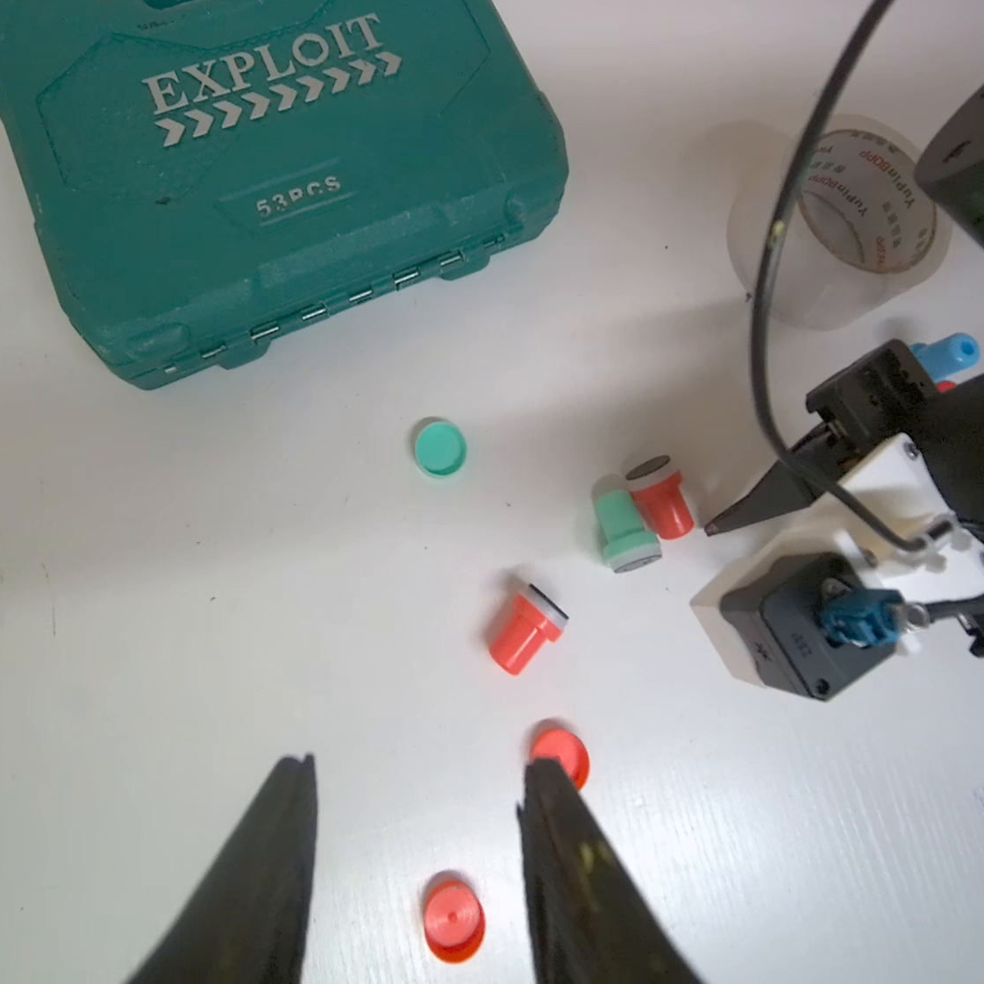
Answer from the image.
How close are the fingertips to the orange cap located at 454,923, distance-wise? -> 20.9 cm
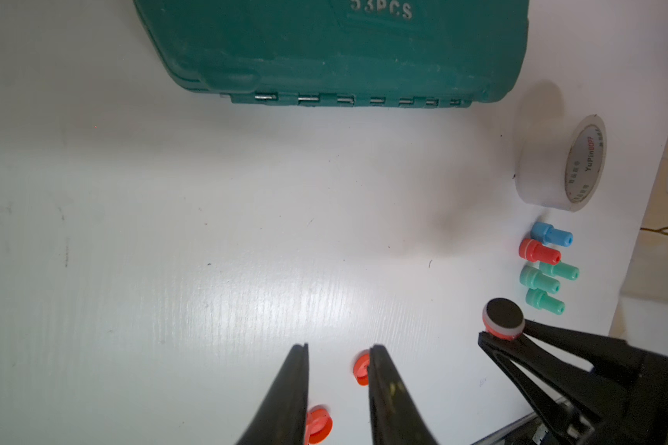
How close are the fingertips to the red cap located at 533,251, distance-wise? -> 33.6 cm
